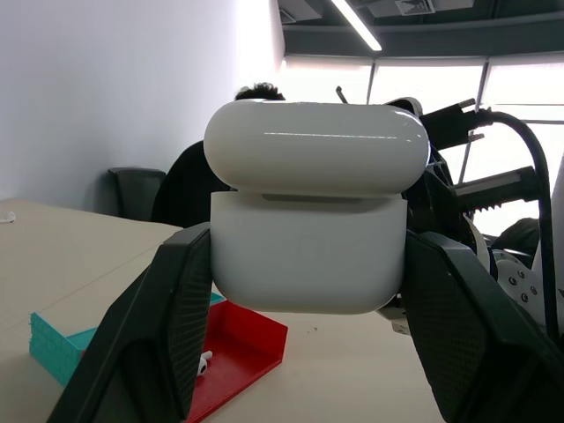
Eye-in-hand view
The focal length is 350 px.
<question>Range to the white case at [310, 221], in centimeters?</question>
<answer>Estimated at 8.6 cm.</answer>
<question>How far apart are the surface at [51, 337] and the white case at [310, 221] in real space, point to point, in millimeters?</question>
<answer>roughly 282 mm</answer>
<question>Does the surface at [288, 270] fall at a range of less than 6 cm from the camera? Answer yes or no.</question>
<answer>no</answer>
